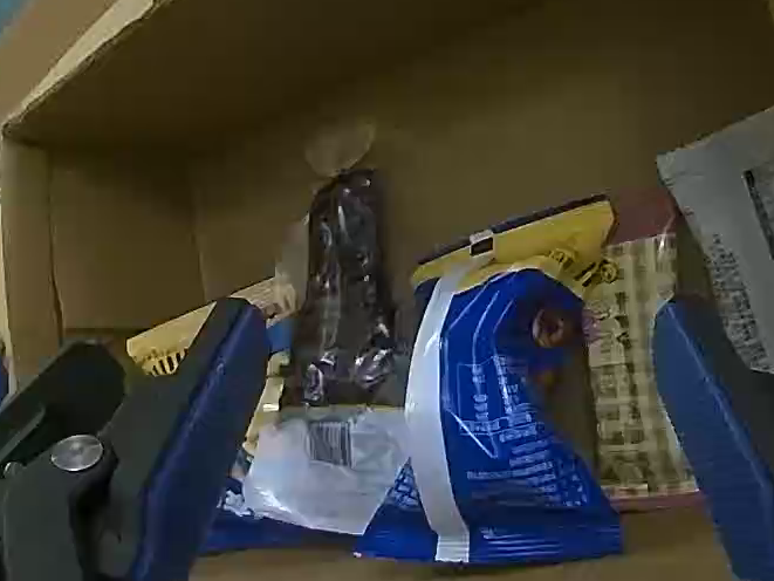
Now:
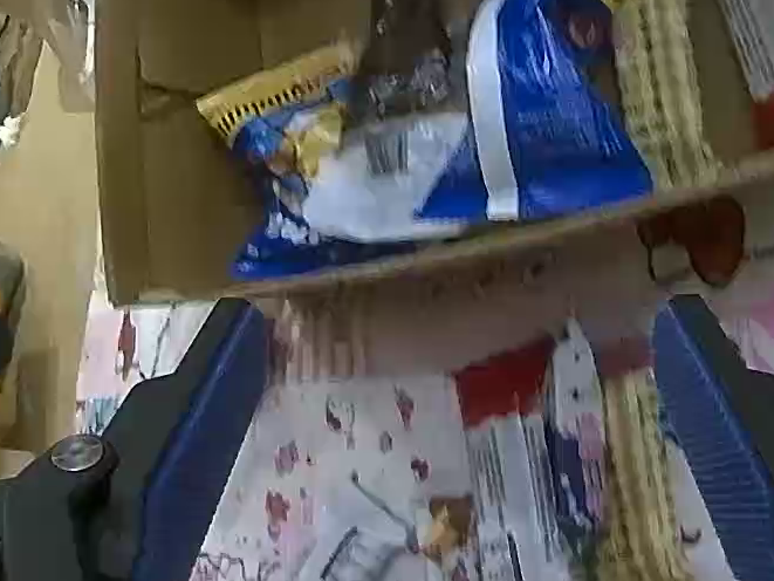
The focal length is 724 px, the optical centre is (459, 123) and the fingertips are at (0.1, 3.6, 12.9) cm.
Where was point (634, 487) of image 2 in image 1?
out of view
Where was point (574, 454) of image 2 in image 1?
out of view
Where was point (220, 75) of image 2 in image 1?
[151, 313]
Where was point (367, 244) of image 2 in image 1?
[311, 531]
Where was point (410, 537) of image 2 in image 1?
out of view
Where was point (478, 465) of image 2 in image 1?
out of view
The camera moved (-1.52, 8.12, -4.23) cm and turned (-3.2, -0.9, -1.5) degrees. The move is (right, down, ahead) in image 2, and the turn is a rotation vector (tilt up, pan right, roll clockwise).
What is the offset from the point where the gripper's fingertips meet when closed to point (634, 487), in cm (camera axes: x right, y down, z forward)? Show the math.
In image 1: out of view, so can't triangulate
Depth ≈ 20.0 cm
Right of the camera ≈ 5.4 cm
Down from the camera ≈ 11.3 cm
Offset = (right, down, depth) − fingertips = (5.4, 11.3, 20.0) − (0.1, 3.6, 12.9) = (5.3, 7.7, 7.1) cm
Is that point where the fingertips would close? no
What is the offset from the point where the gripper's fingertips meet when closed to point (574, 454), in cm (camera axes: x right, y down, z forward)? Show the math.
In image 1: out of view, so can't triangulate
Depth ≈ 20.4 cm
Right of the camera ≈ 3.5 cm
Down from the camera ≈ 10.2 cm
Offset = (right, down, depth) − fingertips = (3.5, 10.2, 20.4) − (0.1, 3.6, 12.9) = (3.4, 6.6, 7.5) cm
Is that point where the fingertips would close? no
